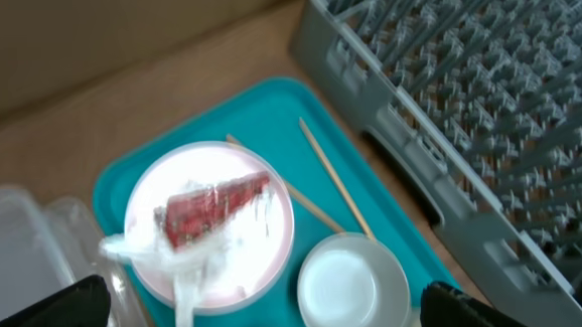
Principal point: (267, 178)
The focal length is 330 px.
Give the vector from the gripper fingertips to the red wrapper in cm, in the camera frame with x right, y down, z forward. (-6.9, -0.1, 25.8)
